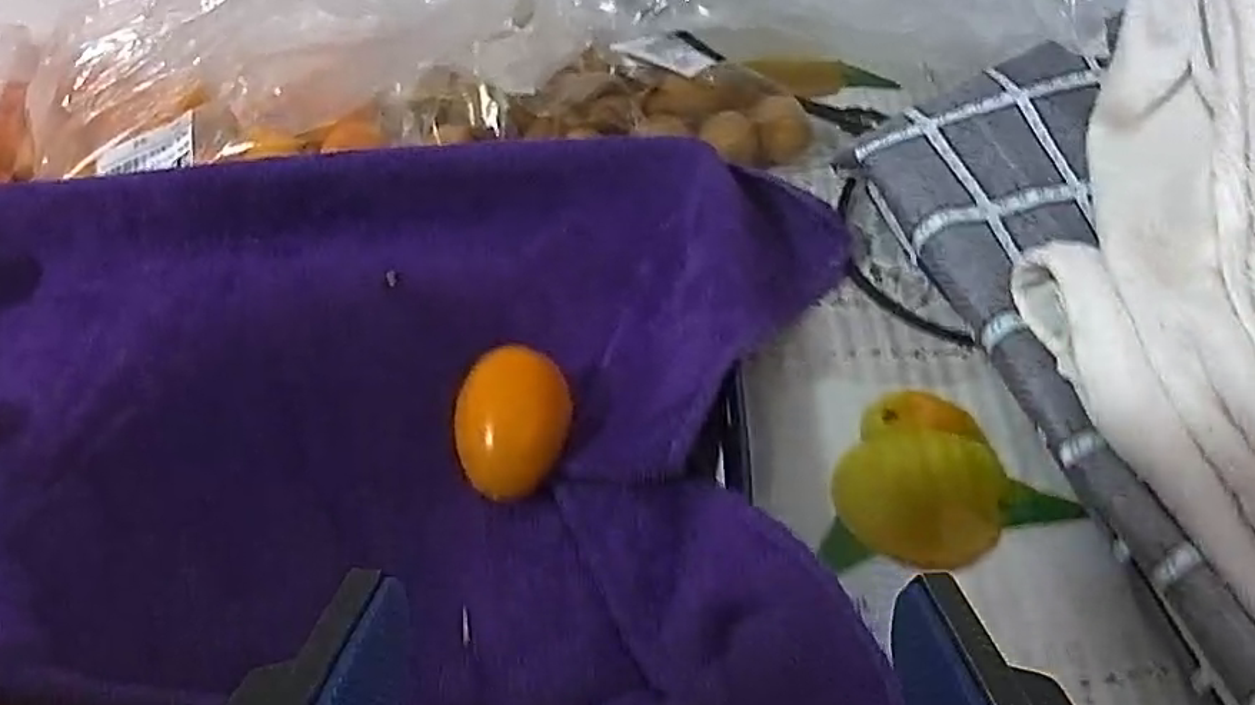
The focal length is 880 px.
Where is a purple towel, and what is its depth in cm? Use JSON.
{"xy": [222, 362], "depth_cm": 27.4}
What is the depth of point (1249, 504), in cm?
18.0
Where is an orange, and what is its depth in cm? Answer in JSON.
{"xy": [516, 408], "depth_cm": 22.5}
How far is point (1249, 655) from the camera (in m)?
0.168
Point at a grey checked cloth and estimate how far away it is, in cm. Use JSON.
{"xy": [976, 175], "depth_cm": 27.3}
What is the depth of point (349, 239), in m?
0.309
